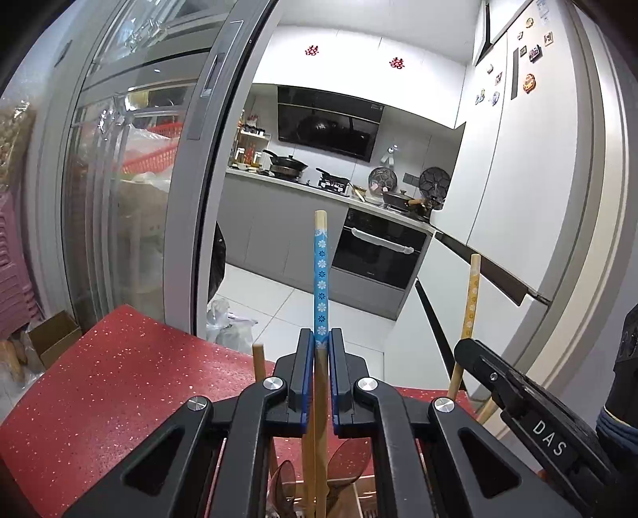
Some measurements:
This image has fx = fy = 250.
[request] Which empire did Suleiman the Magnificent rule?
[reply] Suleiman the Magnificent ruled the Ottoman Empire.
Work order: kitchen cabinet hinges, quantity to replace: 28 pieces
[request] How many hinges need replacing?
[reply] 28 pieces
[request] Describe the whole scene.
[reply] A black two-fingered gripper reaches over a speckled red surface towards wooden utensils, including one with a blue patterned section. Behind it is a kitchen with grey lower cabinets, white upper cabinets, a black oven and pans on the counter. A white fridge with magnets stands on the right, and a glazed sliding door is on the left.
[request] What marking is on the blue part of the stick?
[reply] White flower-like shapes
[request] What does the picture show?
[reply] A robot gripper is positioned around patterned wooden sticks above a red tabletop, with a kitchen in the background.
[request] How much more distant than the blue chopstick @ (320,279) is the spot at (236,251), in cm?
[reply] 182.6 cm
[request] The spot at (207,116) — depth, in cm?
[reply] 28.1 cm
